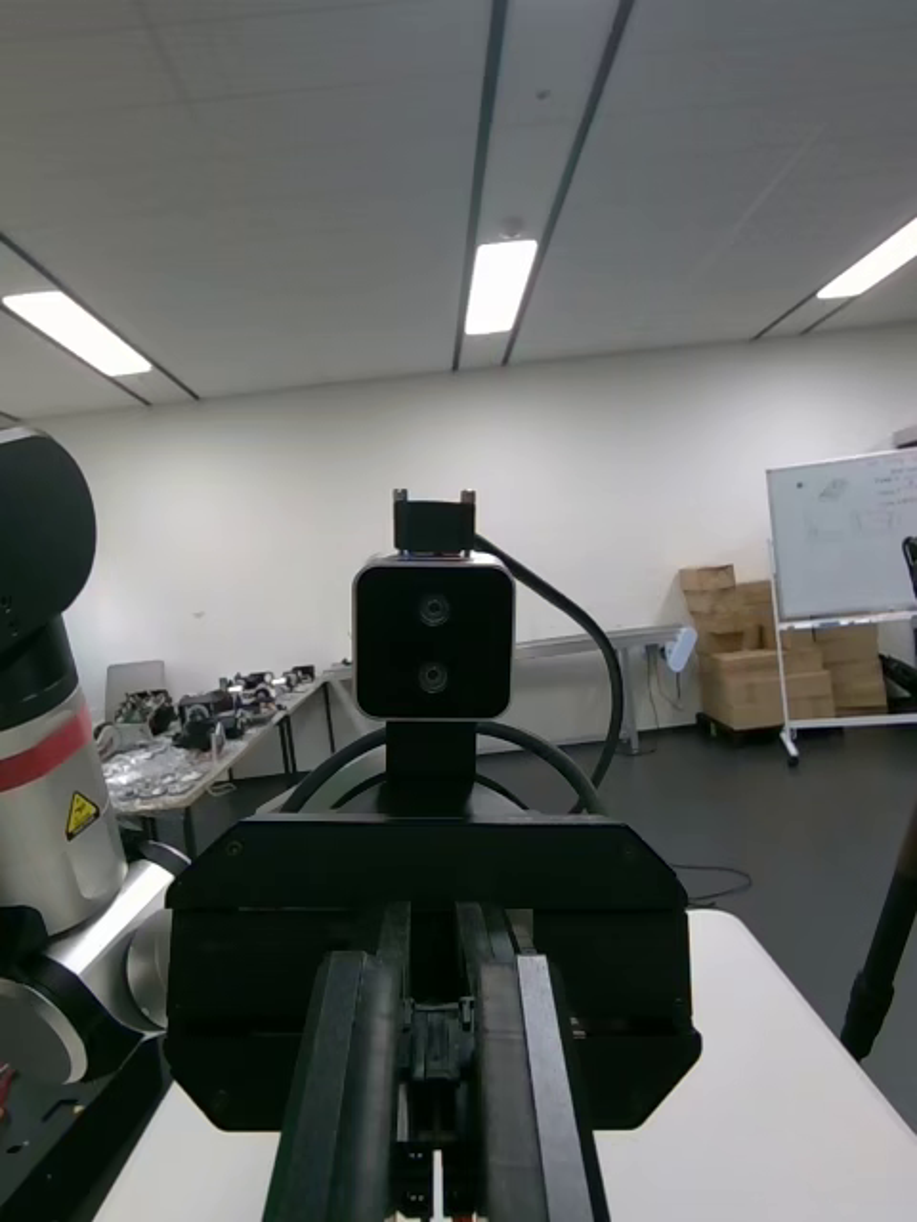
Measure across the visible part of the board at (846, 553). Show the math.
True span ≈ 82.6 cm
Opposite edges: (841, 461), (850, 613)
Span in pixels = √((850 - 841)² + (613 - 461)²) = 152 px
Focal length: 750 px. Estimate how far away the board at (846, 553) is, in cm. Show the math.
Depth = focal length · true span / span in pixels = 750 · 82.6 / 152 = 407.6 cm
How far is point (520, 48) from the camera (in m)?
2.21
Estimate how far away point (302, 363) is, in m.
4.63
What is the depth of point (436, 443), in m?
5.04
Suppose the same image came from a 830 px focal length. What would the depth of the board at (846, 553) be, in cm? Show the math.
Depth = focal length · true span / span in pixels = 830 · 82.6 / 152 = 451.0 cm
